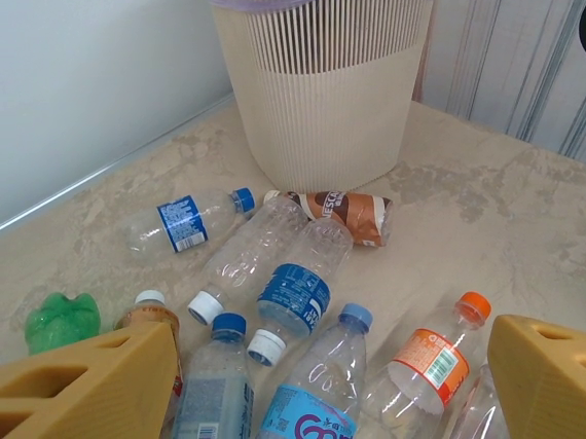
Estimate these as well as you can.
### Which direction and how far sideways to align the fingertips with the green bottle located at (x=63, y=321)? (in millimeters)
244 millimeters left, roughly.

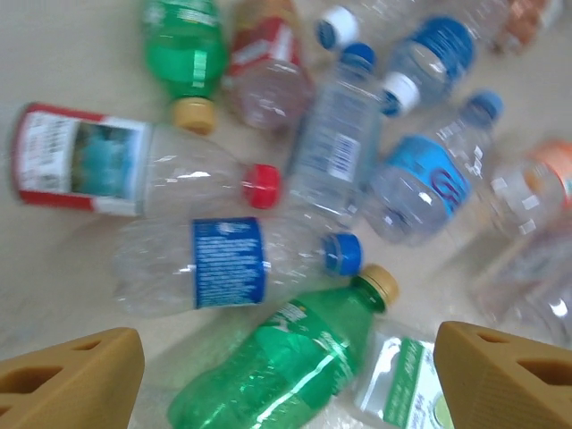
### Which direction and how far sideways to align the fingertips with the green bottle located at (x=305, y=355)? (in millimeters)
11 millimeters right, roughly.

